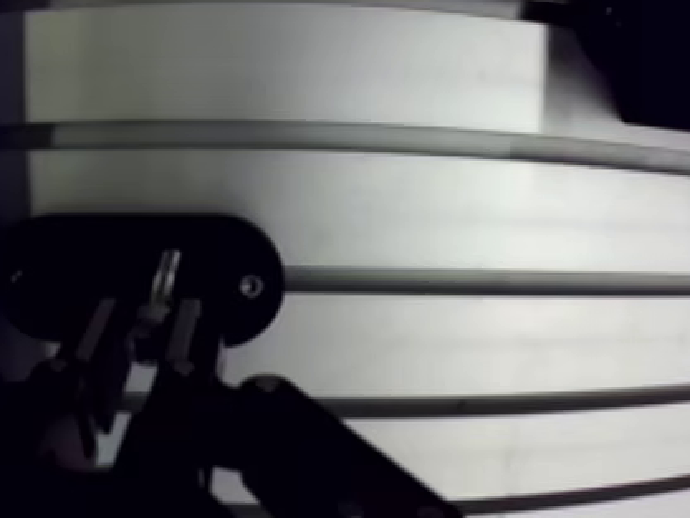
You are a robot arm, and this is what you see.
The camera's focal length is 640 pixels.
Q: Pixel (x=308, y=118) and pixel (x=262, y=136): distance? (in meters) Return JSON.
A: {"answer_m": 0.018}
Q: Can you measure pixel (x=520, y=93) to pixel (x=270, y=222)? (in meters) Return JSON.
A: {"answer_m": 0.100}
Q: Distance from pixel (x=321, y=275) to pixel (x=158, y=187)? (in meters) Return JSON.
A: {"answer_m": 0.066}
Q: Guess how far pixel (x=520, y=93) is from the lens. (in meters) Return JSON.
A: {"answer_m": 0.215}
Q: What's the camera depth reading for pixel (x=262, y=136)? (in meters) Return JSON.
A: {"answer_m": 0.215}
